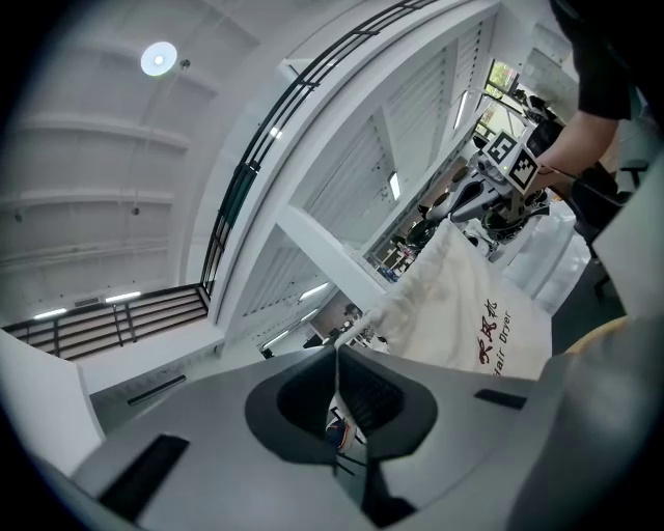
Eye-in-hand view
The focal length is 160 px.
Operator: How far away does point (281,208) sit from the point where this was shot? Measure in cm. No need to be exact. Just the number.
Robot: 136
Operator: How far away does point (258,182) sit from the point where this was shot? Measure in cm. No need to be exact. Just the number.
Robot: 133
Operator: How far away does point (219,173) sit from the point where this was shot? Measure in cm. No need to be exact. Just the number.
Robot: 266
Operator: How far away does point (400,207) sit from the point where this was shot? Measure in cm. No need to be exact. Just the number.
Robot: 106
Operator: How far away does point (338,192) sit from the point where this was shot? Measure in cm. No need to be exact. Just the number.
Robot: 220
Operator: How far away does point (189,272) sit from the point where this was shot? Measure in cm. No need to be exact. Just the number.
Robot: 351
